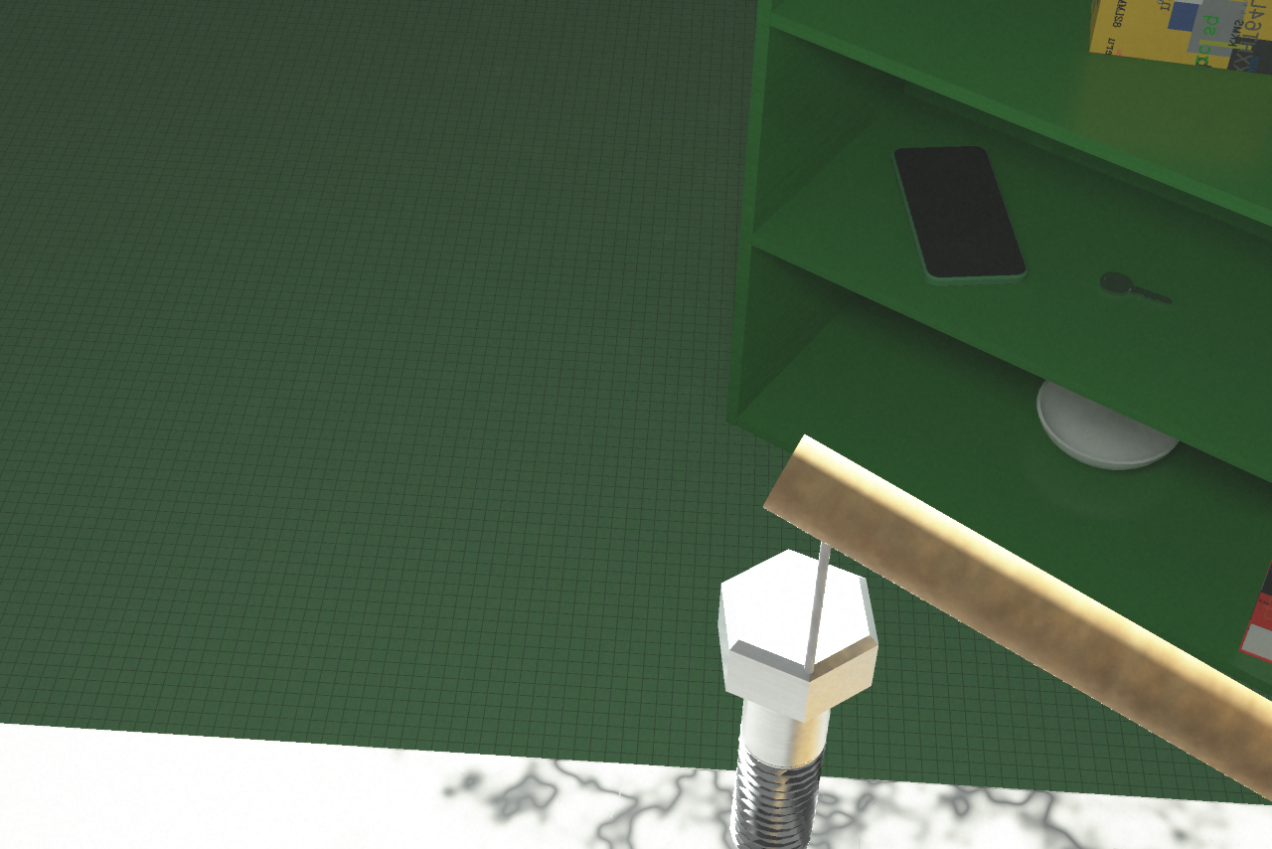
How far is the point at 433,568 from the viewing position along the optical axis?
1.405 m

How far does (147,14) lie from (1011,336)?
3.409 ft

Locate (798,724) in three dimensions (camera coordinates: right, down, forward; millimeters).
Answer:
(28, 52, 327)

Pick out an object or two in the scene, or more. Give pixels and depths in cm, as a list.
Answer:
- bolt (785,690): 31.2 cm

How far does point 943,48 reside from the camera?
1.220 meters

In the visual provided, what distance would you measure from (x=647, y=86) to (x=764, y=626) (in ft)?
5.178

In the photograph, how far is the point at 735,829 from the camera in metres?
0.359

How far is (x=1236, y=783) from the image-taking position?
1284 mm

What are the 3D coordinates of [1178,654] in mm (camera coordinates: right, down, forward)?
(78, 33, 271)

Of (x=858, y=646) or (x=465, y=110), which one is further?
(x=465, y=110)

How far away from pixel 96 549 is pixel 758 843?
114.0 cm

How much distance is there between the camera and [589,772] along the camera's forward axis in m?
0.545

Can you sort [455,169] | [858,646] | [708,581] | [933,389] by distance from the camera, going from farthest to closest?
1. [455,169]
2. [933,389]
3. [708,581]
4. [858,646]

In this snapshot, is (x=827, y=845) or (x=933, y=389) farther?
(x=933, y=389)

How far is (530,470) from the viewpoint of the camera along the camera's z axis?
1.478 meters

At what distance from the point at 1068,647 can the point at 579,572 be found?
114.4cm

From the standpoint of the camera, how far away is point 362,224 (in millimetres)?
1690

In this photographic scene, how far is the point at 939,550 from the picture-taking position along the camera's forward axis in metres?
0.272
